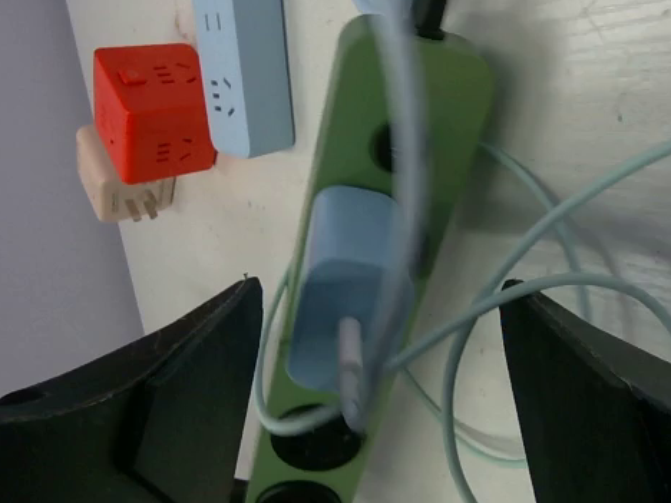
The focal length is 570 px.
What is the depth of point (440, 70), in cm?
15.3
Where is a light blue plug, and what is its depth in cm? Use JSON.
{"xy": [350, 231], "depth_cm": 15.5}
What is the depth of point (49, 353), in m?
0.637
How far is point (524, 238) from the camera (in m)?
0.177
